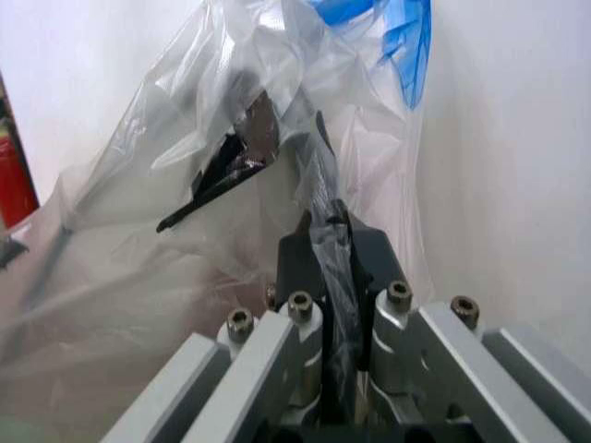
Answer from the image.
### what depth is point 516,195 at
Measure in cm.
Its depth is about 36.0 cm.

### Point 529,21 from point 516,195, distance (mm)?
roughly 144 mm

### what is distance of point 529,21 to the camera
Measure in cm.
31.9 cm, roughly.

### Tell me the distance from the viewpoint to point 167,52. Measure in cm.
About 50.4 cm from the camera.

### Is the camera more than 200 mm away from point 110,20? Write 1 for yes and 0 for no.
1

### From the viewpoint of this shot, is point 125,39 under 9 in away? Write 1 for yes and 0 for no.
0

